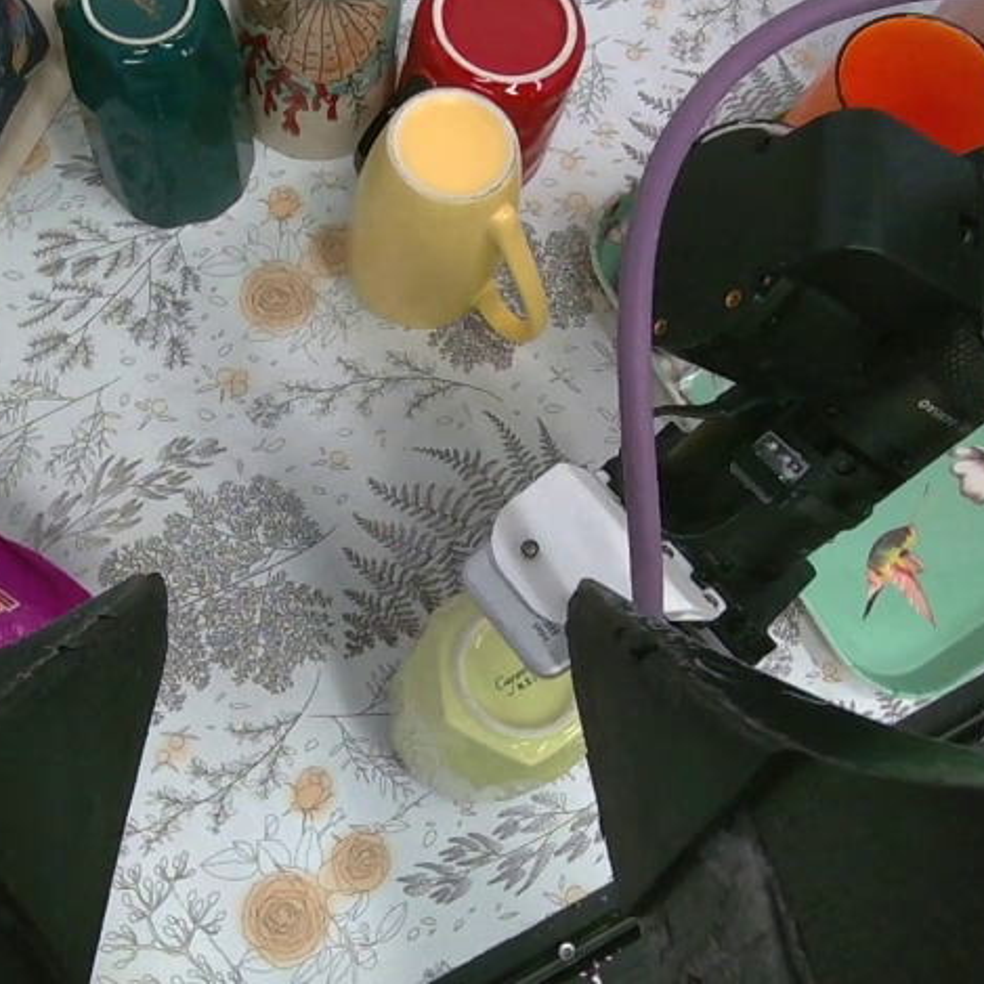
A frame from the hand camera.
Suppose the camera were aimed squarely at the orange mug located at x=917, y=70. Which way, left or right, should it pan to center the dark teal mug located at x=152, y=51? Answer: left
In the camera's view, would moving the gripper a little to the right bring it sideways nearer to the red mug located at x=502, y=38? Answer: yes
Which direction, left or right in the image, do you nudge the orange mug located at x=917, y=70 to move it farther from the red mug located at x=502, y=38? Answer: right
